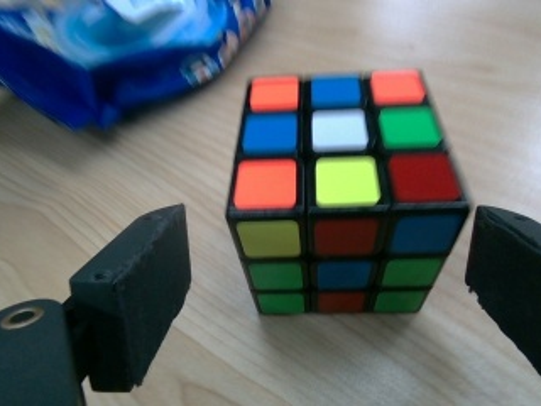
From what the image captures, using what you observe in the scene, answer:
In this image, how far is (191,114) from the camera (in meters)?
0.23

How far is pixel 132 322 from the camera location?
69 millimetres

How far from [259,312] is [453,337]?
0.226ft

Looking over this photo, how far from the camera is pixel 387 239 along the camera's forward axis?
0.280ft

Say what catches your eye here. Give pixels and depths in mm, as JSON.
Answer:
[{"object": "blue packet", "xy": [112, 51], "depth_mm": 220}]

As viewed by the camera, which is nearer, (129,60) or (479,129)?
(479,129)

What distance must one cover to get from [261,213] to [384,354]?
77 mm

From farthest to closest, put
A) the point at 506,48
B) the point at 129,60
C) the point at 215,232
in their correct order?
the point at 506,48, the point at 129,60, the point at 215,232

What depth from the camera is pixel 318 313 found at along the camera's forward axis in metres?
0.13

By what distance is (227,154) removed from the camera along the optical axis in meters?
0.20

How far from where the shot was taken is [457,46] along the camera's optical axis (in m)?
0.24

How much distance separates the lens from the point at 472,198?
0.16 metres

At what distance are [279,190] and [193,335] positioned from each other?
8.2 centimetres

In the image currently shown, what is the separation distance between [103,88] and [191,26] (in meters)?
0.07

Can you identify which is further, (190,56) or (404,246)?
(190,56)

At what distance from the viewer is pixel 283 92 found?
10.3 centimetres

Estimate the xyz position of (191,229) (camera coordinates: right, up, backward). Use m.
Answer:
(-0.035, -0.012, -0.169)

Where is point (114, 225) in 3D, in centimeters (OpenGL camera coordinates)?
(-7.2, -1.1, -17.7)
